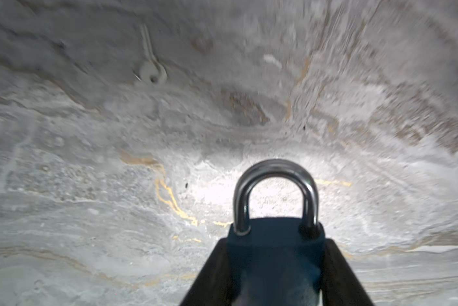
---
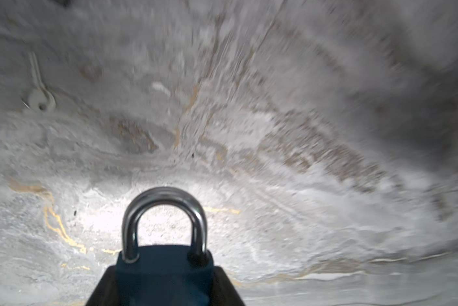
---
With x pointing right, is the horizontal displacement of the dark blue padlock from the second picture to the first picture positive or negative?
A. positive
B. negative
A. positive
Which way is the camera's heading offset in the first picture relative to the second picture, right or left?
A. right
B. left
B. left
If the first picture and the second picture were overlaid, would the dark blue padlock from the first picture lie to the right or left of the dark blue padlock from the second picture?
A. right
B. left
A. right
